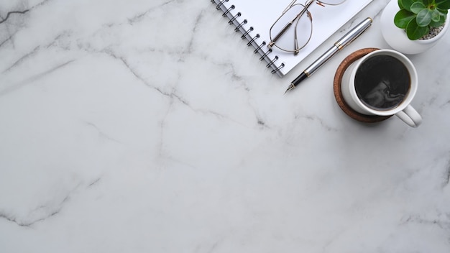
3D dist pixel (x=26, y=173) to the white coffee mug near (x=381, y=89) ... 18.1 in.
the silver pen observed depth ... 32.5 in.
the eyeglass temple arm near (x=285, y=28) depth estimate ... 32.7 in.
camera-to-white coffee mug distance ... 30.8 in.
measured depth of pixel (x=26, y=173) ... 33.4 in.
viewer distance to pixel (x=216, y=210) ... 33.2 in.
